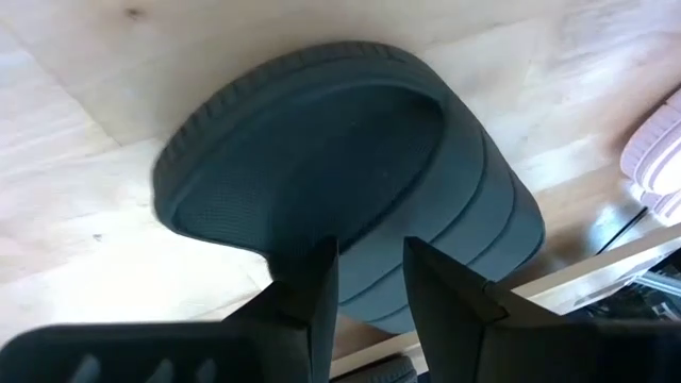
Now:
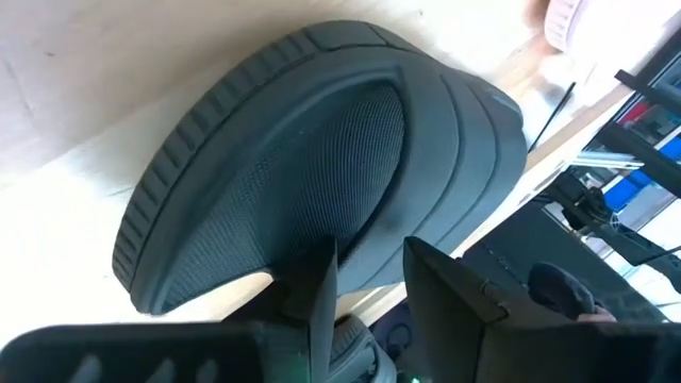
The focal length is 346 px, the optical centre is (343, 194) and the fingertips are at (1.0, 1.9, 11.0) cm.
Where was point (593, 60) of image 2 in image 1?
[666, 191]
